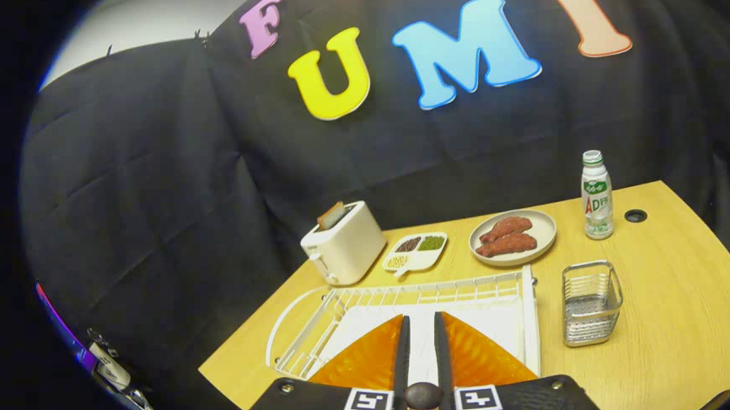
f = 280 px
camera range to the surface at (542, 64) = 18.9 inches.
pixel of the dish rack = (400, 306)
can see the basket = Yep.
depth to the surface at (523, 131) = 23.0 inches.
